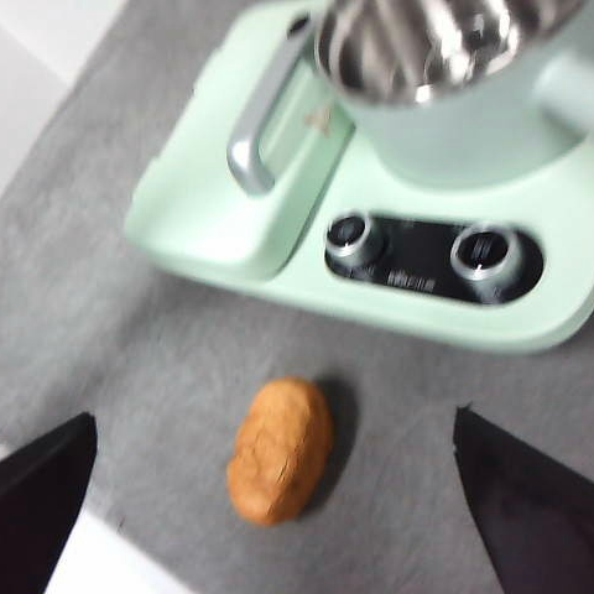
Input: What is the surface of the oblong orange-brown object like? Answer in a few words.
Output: Slightly wrinkled, with crack-like lines
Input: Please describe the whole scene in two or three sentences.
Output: A pale green appliance with two knobs and a metal-lined pot sits on a grey surface. In front of it lies an oblong orange-brown object that looks like a potato or a bread roll. Dark gripper fingers show at the left and right edges of the view.
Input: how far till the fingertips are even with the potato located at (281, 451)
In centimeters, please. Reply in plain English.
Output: About 17.7 centimetres.
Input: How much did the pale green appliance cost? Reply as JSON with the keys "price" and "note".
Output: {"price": null, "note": "The price can't be told from the photo."}
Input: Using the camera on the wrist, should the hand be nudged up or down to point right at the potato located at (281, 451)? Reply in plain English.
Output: Go down.
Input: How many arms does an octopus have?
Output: An octopus has eight arms.
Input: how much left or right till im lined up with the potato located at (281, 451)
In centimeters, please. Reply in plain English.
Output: Close to 0.3 centimetres right.
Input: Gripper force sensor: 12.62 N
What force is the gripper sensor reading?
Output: The gripper force sensor reads 12.62 N.
